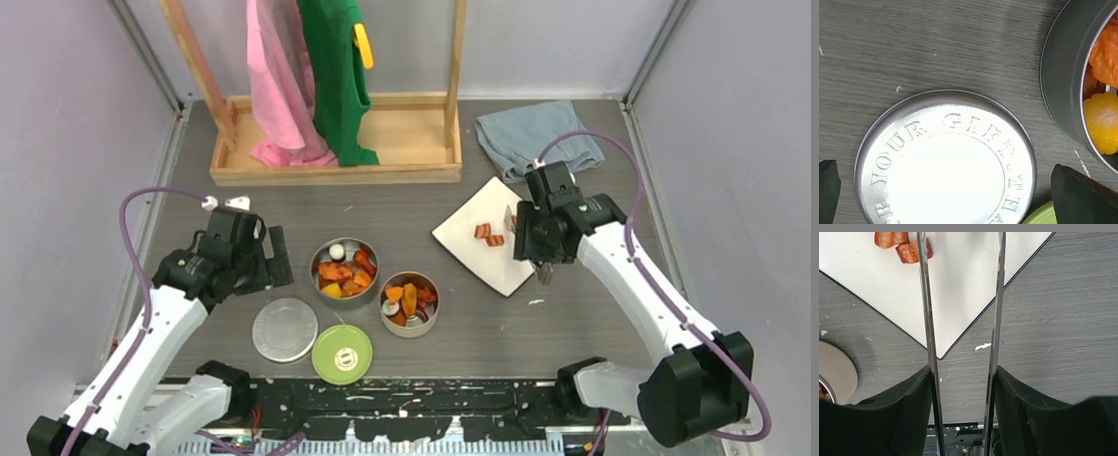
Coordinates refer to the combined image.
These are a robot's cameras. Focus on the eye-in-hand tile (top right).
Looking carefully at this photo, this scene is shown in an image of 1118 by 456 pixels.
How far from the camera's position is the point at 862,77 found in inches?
9.55

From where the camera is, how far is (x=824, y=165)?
0.431ft

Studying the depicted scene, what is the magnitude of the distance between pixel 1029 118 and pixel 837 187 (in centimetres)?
16.2

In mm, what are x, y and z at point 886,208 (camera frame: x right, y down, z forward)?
(-59, 70, 256)

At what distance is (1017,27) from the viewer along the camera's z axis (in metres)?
0.250

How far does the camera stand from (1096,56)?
222 mm

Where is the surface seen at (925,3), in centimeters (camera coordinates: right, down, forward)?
(-2.8, -7.0, 23.6)

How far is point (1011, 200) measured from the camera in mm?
270

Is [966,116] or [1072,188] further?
[966,116]

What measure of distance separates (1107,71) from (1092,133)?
0.041m

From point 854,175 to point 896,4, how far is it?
0.397 ft

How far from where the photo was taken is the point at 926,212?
0.261m

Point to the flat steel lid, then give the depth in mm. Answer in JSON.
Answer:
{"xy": [945, 173], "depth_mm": 255}

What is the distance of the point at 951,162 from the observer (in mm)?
253

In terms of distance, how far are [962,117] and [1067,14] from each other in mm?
95

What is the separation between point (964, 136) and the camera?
0.250 metres

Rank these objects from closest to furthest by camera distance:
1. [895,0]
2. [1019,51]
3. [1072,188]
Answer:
[1072,188], [895,0], [1019,51]

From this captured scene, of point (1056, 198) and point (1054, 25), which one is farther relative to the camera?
point (1054, 25)
